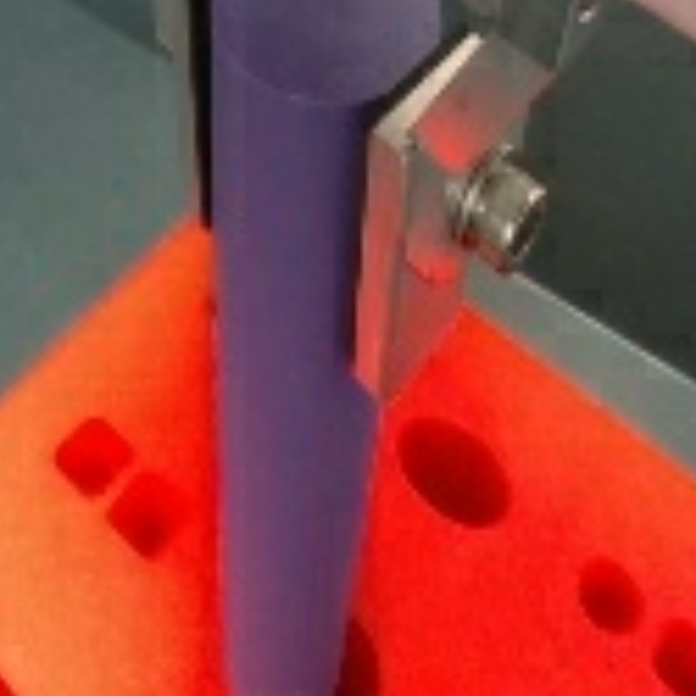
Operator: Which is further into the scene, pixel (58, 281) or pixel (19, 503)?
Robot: Pixel (58, 281), I'd say.
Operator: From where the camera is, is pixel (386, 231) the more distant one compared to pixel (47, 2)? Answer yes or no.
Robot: No.
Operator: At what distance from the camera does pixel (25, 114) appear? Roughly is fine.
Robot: Estimated at 42 cm.
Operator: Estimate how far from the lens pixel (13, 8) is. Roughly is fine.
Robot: Looks like 46 cm.
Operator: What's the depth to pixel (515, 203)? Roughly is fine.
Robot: About 11 cm.
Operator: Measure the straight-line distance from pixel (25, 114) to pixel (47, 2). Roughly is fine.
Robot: About 7 cm, straight-line.
